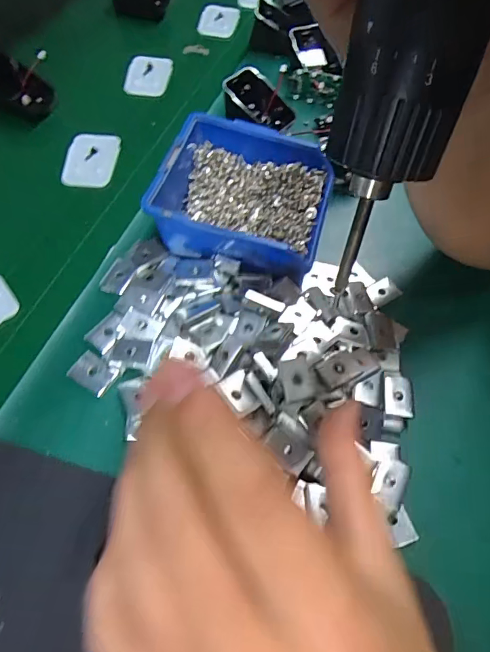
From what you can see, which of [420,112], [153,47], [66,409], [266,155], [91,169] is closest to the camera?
[420,112]

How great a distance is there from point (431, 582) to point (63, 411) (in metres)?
0.246

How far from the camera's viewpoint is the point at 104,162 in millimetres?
404

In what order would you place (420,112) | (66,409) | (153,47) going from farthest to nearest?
(153,47), (66,409), (420,112)

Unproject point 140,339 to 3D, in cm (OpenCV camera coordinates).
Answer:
(-7.1, 0.9, 29.6)

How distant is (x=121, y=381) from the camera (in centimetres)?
28.9

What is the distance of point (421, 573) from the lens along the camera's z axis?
0.850 feet

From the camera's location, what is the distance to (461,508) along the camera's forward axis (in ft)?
0.900

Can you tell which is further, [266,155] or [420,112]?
[266,155]

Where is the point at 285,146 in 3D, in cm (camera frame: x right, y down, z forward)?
(3.1, -14.0, 34.0)

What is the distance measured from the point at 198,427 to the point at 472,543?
9.32 inches

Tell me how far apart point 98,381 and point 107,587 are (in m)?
0.172

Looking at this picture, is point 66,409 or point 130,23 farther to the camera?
point 130,23

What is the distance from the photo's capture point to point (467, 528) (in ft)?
0.881

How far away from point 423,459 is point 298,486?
9.3cm

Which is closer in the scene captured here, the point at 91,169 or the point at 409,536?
the point at 409,536

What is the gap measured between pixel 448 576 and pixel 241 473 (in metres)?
0.221

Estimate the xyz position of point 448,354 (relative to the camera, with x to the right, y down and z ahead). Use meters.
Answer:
(0.150, 0.021, 0.321)

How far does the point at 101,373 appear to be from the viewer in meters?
0.289

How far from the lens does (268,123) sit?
428 millimetres

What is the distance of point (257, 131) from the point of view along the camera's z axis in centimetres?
34.1

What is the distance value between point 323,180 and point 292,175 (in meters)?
0.025

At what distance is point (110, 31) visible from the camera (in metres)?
0.531
